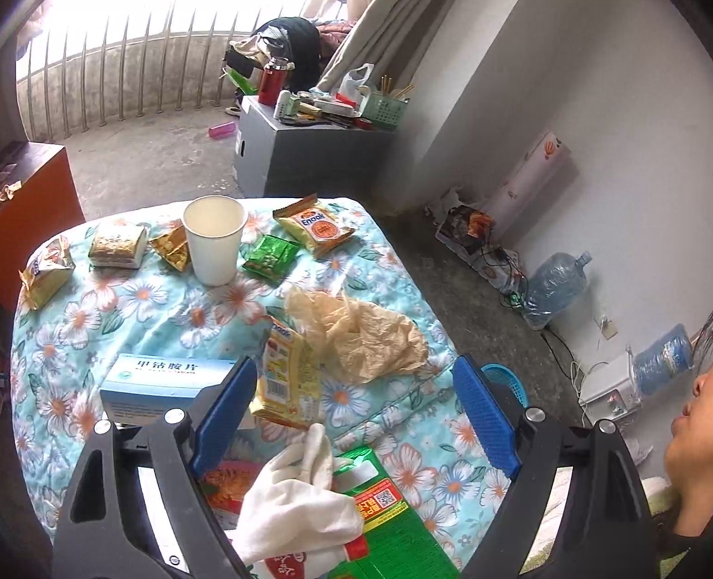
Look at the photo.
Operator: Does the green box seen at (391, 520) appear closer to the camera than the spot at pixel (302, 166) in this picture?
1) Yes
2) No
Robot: 1
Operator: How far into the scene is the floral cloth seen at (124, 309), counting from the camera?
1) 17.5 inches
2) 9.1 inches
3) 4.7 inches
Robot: 2
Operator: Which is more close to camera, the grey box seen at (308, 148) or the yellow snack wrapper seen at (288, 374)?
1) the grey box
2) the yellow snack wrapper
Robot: 2
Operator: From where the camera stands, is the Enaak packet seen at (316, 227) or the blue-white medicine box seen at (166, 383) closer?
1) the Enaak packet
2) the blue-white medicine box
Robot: 2
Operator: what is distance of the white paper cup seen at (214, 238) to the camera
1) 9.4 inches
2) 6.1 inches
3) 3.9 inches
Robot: 1
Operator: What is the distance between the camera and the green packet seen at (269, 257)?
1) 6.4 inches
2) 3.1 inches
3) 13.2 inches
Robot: 3
